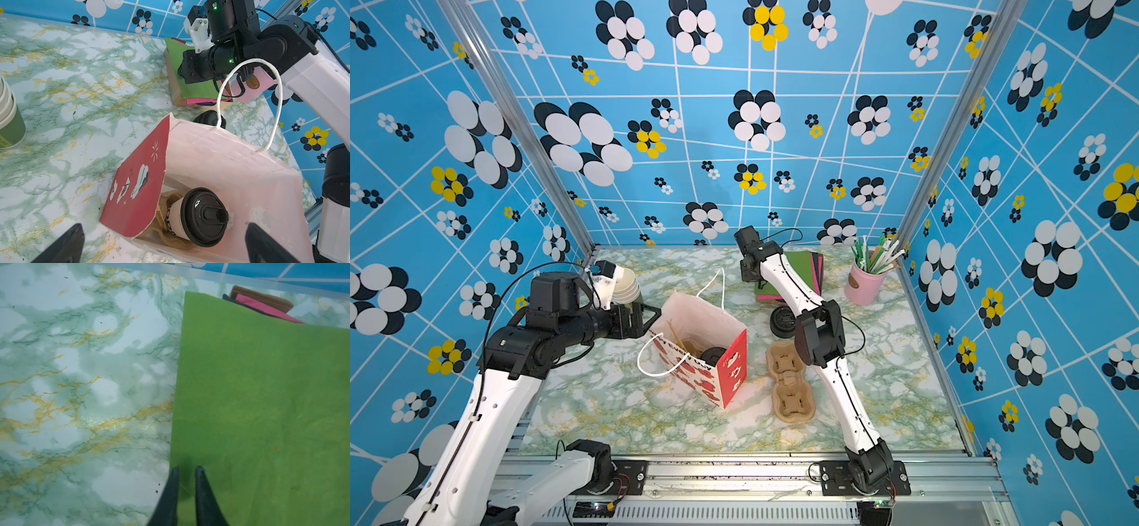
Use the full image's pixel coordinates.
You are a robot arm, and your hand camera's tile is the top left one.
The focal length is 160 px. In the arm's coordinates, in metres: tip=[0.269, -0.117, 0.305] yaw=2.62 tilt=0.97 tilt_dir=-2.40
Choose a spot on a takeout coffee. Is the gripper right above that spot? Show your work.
Takeout coffee: pixel (198, 217)
Where the gripper would land: (143, 229)
Gap right in the image ~ 0.131 m
Gap up in the image ~ 0.009 m
Image right, in the arm's axes = (cos(yaw), sin(yaw)) = (cos(2.62), sin(2.62)) = (-0.867, 0.498)
Image up, in the arm's axes = (-sin(yaw), cos(yaw)) = (-0.498, -0.867)
Move = gap right * image right + gap up * image up = 0.131 * (-0.867, 0.498) + 0.009 * (-0.498, -0.867) = (-0.118, 0.057) m
Target = tip + move = (0.269, -0.117) + (-0.118, 0.057) = (0.151, -0.060) m
Distance to move = sqrt((-0.118)**2 + 0.057**2) = 0.131 m
Lined up (within 0.02 m)? 0.131 >= 0.02, so no
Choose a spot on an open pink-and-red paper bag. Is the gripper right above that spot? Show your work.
Open pink-and-red paper bag: pixel (223, 163)
Where the gripper would land: (143, 229)
Gap right in the image ~ 0.151 m
Gap up in the image ~ 0.081 m
Image right, in the arm's axes = (cos(yaw), sin(yaw)) = (cos(2.62), sin(2.62)) = (-0.867, 0.498)
Image up, in the arm's axes = (-sin(yaw), cos(yaw)) = (-0.498, -0.867)
Move = gap right * image right + gap up * image up = 0.151 * (-0.867, 0.498) + 0.081 * (-0.498, -0.867) = (-0.171, 0.005) m
Target = tip + move = (0.269, -0.117) + (-0.171, 0.005) = (0.098, -0.112) m
Distance to move = sqrt((-0.171)**2 + 0.005**2) = 0.171 m
Lined up (within 0.02 m)? 0.171 >= 0.02, so no
